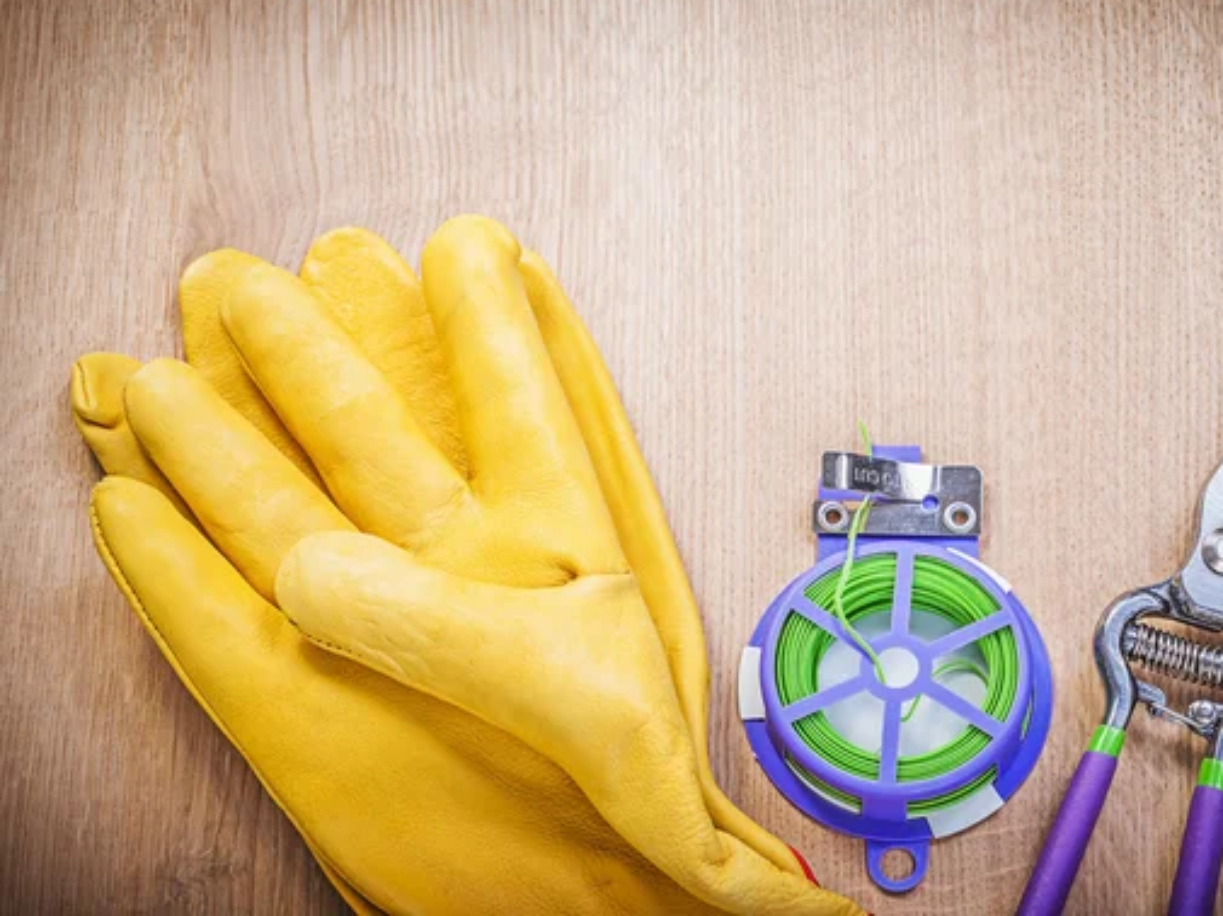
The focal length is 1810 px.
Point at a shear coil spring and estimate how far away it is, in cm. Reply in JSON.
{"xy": [1192, 660], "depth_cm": 48.2}
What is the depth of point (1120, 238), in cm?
52.0
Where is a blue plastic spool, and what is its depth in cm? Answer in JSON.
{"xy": [885, 791], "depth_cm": 48.2}
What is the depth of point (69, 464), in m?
0.509
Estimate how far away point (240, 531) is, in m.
0.472
